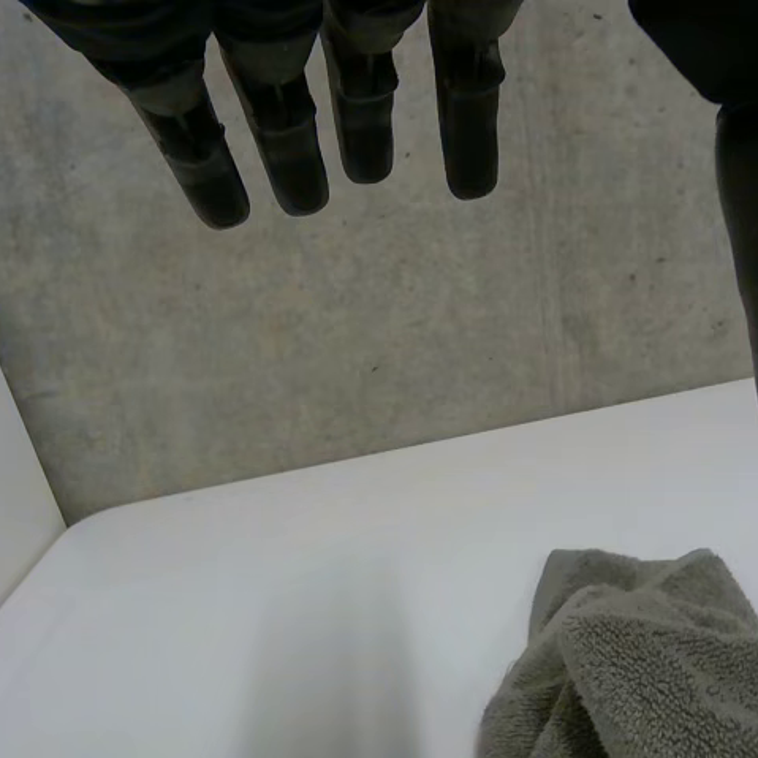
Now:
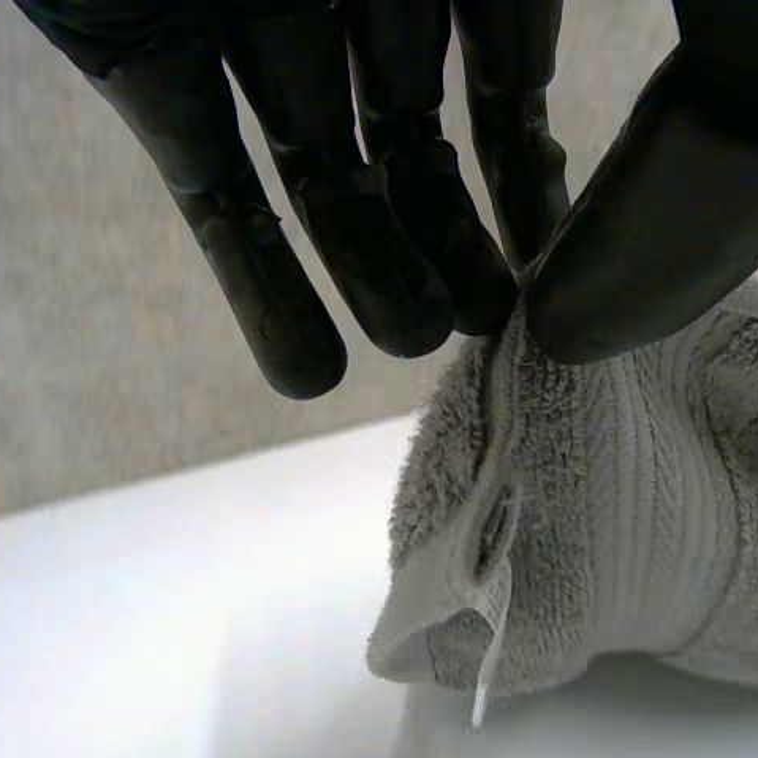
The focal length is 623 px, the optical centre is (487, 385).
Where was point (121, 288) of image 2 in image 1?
[250, 312]
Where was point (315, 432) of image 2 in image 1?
[406, 442]
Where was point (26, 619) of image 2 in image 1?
[183, 597]
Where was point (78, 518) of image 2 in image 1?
[209, 507]
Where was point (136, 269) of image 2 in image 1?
[264, 296]
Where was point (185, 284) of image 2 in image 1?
[304, 309]
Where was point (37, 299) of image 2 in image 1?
[183, 320]
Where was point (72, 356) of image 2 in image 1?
[208, 369]
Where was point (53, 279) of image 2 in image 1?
[196, 303]
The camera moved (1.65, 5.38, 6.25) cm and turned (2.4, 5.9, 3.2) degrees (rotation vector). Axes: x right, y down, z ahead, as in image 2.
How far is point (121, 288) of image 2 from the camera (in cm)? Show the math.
In image 1: (250, 312)
Lens distortion: small
Without the rotation = (250, 312) rotated by (-2.4, -5.9, -3.2) degrees = (171, 351)
Parallax in y = 351 - 288 = 63 px
Pixels from centre = 351 - 385 = -34 px
Depth = (focal length * move down - pixels from centre * move ahead) / parallax = (623 * 5.38 - (-34) * 6.25) / 63 = (3351.74 - (-212.5)) / 63 = 3564.24 / 63 = 56.6 cm
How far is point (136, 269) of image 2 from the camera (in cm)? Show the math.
In image 1: (264, 296)
Lens distortion: small
Without the rotation = (264, 296) rotated by (-2.4, -5.9, -3.2) degrees = (186, 334)
Parallax in y = 334 - 269 = 65 px
Pixels from centre = 334 - 385 = -51 px
Depth = (focal length * move down - pixels from centre * move ahead) / parallax = (623 * 5.38 - (-51) * 6.25) / 65 = (3351.74 - (-318.75)) / 65 = 3670.49 / 65 = 56.5 cm
